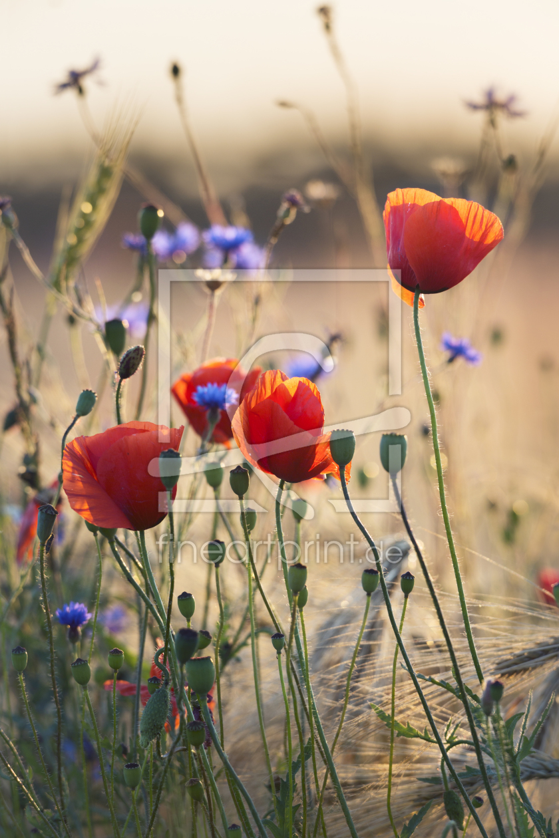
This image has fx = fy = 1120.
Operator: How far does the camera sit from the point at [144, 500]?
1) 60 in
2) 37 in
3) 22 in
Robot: 3
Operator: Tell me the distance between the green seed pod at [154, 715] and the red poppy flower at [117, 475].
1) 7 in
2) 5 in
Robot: 2
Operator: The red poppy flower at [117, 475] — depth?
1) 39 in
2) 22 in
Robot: 2
